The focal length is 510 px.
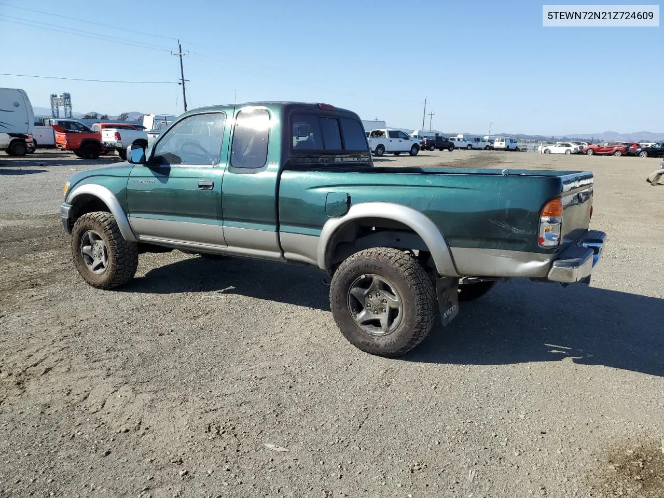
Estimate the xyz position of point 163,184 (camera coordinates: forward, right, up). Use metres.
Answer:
(4.96, -1.65, 0.63)

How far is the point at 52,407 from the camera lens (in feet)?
10.4

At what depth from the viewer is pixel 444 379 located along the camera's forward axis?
142 inches

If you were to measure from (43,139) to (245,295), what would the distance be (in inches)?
1057

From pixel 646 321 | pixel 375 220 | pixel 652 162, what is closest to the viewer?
pixel 375 220

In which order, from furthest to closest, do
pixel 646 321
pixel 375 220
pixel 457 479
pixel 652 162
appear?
pixel 652 162
pixel 646 321
pixel 375 220
pixel 457 479

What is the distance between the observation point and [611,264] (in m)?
6.82

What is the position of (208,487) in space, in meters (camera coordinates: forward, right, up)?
(2.49, -0.61, -1.18)

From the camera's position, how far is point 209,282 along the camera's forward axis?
5.84 m

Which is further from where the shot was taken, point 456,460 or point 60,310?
point 60,310

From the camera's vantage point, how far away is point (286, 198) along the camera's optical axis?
4.23 meters

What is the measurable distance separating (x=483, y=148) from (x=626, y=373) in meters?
62.5

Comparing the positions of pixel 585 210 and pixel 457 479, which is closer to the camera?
pixel 457 479

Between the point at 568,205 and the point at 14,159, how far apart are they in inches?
1007

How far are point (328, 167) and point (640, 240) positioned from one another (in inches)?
254

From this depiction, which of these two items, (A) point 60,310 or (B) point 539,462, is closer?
(B) point 539,462

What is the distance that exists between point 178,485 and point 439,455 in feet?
4.52

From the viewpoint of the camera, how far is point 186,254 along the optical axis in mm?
7156

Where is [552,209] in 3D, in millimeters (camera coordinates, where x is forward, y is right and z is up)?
(3307, 1437, 256)

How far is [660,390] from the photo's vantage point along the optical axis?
3.49 metres

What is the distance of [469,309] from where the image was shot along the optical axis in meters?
5.03

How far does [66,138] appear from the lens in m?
24.8

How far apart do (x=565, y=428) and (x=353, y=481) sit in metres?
1.39
